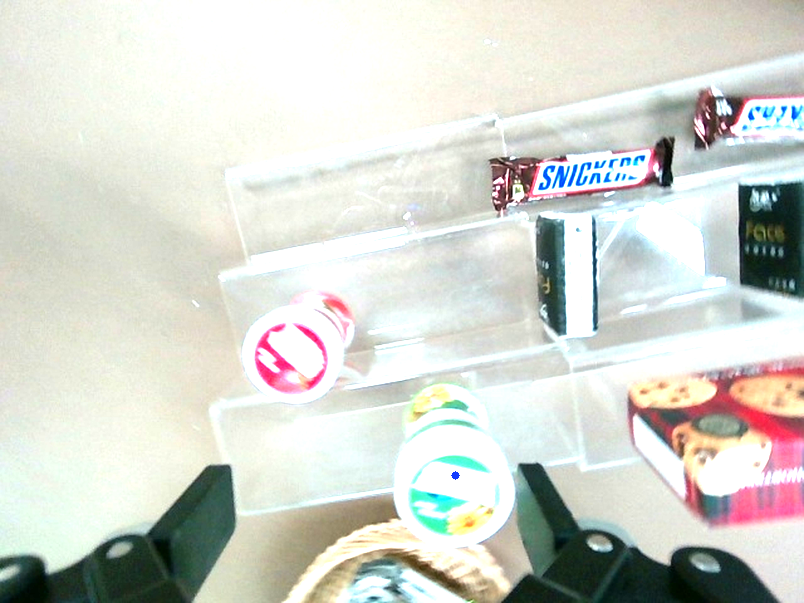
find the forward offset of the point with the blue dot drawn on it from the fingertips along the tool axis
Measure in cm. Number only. 6.2
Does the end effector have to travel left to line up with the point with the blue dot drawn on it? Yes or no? no
